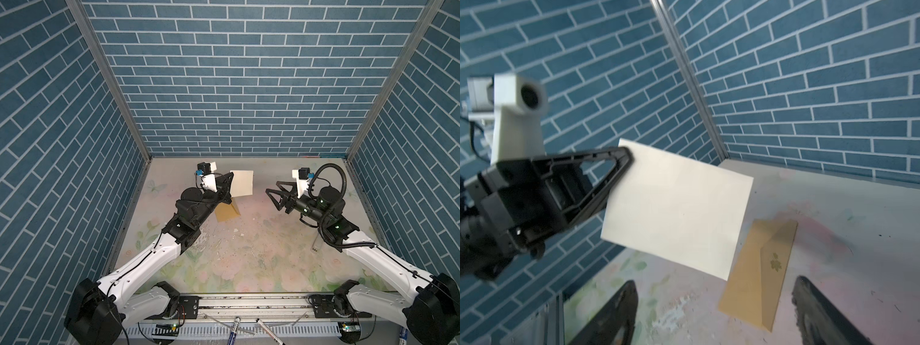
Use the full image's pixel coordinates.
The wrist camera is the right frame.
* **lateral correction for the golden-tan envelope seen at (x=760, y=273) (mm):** right: 97
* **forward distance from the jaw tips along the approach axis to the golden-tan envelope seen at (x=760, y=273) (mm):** 215
